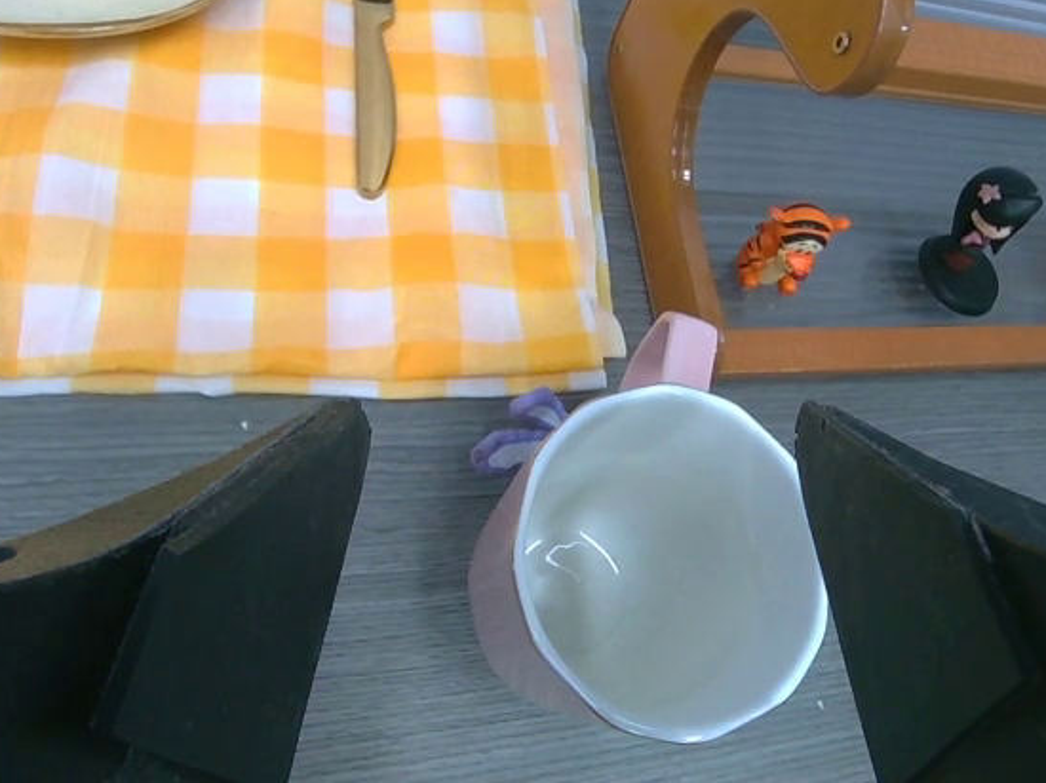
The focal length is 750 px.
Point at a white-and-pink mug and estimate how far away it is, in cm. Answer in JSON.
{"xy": [647, 597], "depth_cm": 26.1}
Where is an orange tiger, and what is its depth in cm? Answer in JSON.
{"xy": [778, 255], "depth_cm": 30.7}
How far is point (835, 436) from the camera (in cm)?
12.8
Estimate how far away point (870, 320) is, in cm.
36.4
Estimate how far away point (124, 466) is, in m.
0.246
